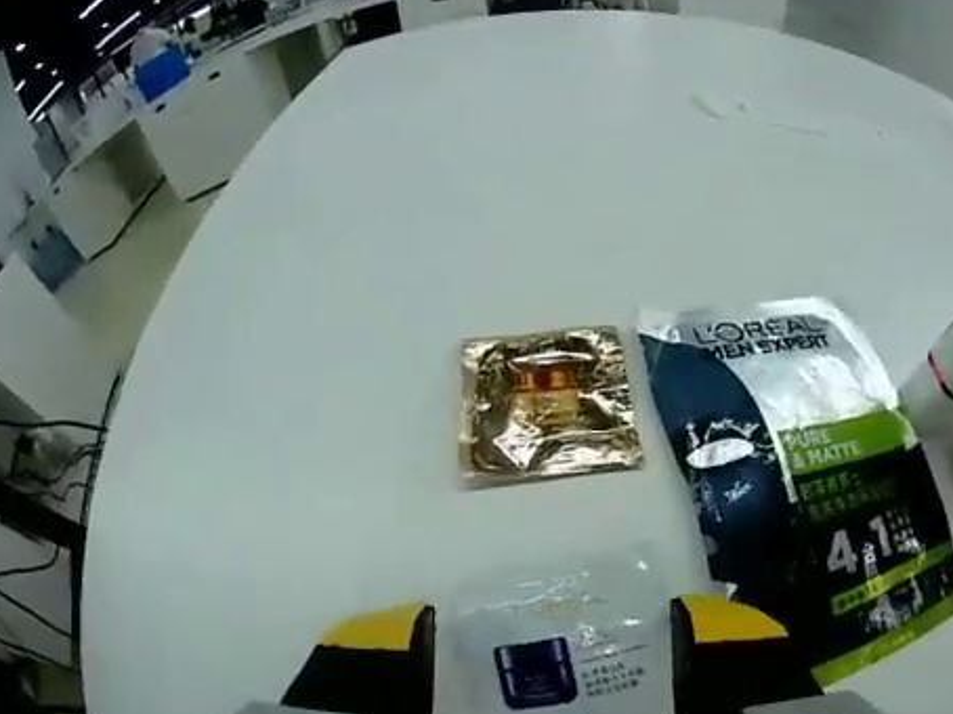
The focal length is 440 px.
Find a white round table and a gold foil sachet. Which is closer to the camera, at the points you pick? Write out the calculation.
White round table: at (483, 169), depth ≈ 25.1 cm
Gold foil sachet: at (548, 404), depth ≈ 16.3 cm
Depths: 16.3 < 25.1
Closer to the camera: gold foil sachet
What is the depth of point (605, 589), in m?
0.13
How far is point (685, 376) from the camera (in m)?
0.16
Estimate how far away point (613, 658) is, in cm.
11.8
